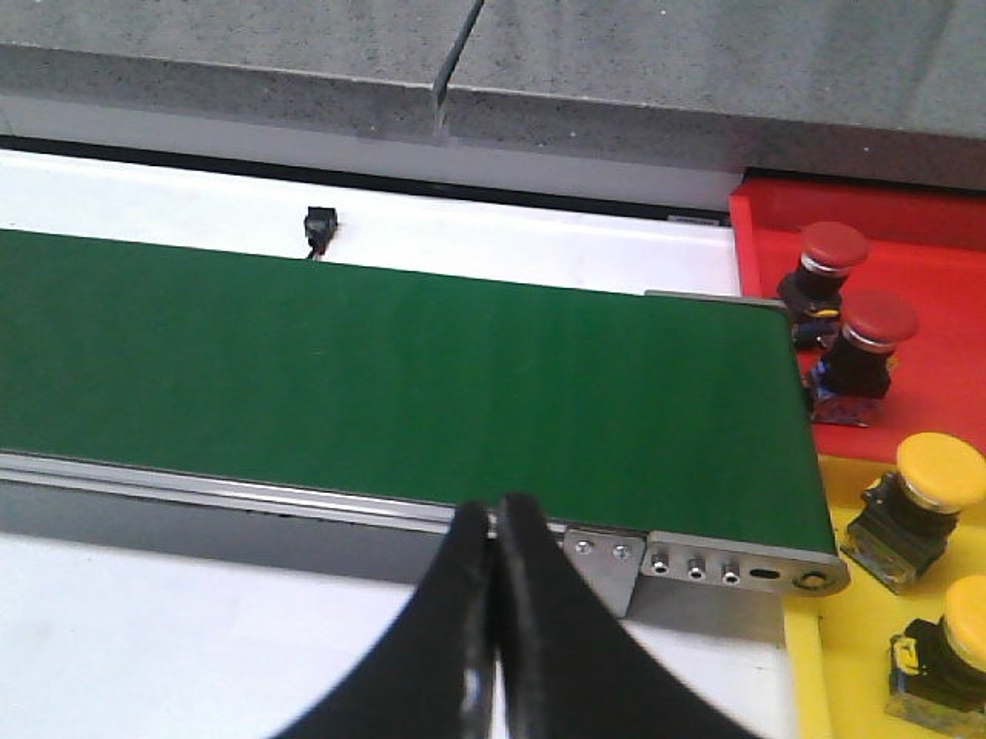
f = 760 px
the red button located at column 829, row 242 physical width:
35 millimeters
the red button located at column 829, row 242 observed depth:
433 millimeters
